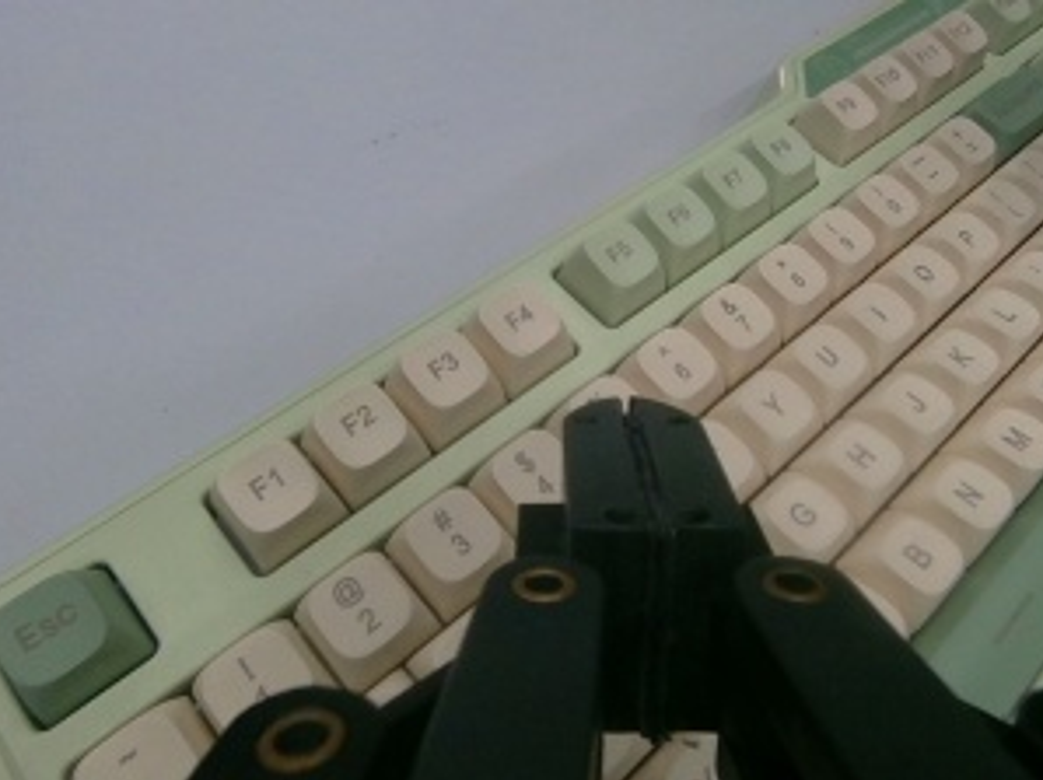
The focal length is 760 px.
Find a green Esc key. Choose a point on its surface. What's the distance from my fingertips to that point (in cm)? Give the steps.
Where the fingertips would meet: at (611, 470), depth ~ 11.4 cm
Green Esc key: at (68, 638), depth ~ 11.5 cm
Forward = object depth - fingertip depth = 11.5 - 11.4 = 0.1 cm
Right of the fingertips ~ -8.2 cm
Down from the fingertips ~ 2.6 cm
Total distance = sqrt(forward**2 + right**2 + down**2) = sqrt(0.1**2 + (-8.2)**2 + 2.6**2) = 8.6 cm
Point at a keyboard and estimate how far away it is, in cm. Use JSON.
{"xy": [918, 285], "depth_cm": 17.4}
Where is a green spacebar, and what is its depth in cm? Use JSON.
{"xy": [992, 638], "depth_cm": 13.1}
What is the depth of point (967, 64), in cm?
22.1
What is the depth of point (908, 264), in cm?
17.7
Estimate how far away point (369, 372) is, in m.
0.15
